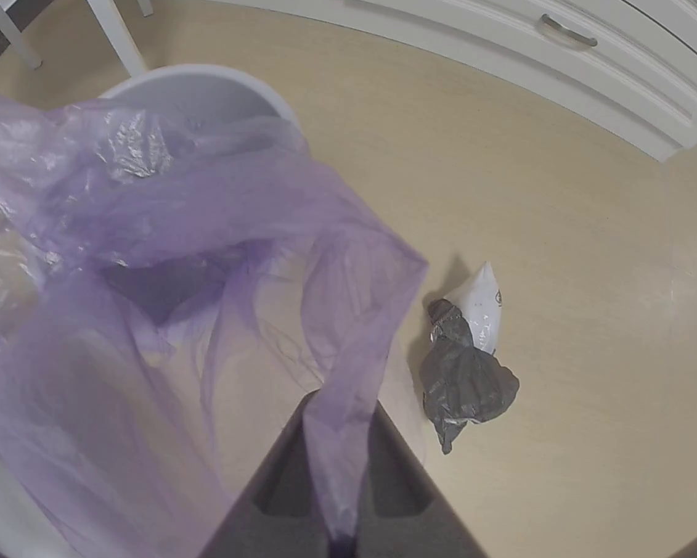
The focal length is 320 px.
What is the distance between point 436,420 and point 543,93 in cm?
63.2

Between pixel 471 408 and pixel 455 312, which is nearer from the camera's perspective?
pixel 471 408

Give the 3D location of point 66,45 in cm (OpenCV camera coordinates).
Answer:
(-71.0, -55.2, 48.1)

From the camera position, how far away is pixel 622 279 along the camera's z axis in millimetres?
470

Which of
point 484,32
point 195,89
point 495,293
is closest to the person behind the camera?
point 195,89

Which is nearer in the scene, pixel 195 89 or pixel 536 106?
pixel 195 89

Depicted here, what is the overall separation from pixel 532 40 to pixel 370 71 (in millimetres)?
302

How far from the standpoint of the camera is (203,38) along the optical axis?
0.51 m

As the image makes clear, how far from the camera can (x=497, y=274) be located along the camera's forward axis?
0.45m

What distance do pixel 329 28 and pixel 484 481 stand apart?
837 millimetres

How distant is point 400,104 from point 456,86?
0.13 meters

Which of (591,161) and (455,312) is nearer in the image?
(455,312)

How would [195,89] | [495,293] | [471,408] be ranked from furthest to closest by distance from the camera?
[495,293]
[471,408]
[195,89]

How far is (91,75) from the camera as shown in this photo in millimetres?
469

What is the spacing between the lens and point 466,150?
0.49 meters

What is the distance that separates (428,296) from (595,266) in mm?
314

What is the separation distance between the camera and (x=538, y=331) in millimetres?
438

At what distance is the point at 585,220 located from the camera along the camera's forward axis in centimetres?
48.4

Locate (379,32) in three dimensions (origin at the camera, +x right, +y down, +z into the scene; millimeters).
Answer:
(68, -491, 525)

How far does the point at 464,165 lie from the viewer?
0.48 metres

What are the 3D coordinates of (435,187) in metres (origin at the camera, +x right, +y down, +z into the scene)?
(0.136, -0.139, 0.472)

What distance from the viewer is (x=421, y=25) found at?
0.48 meters

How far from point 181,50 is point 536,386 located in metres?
0.88
